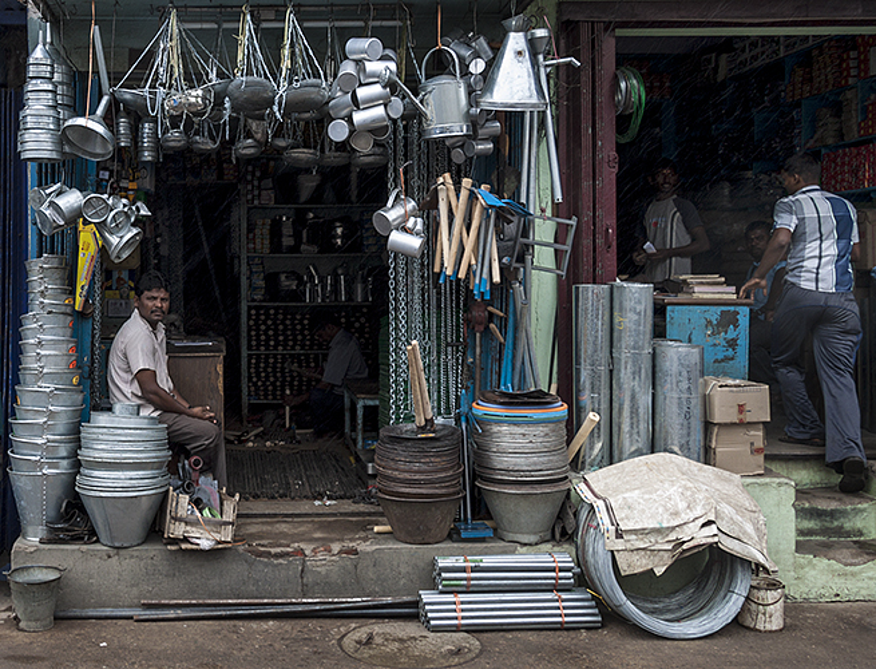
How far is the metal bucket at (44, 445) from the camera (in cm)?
484.4
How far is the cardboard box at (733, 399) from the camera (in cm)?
514.8
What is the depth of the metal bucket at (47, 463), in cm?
482.4
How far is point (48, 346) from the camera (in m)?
4.938
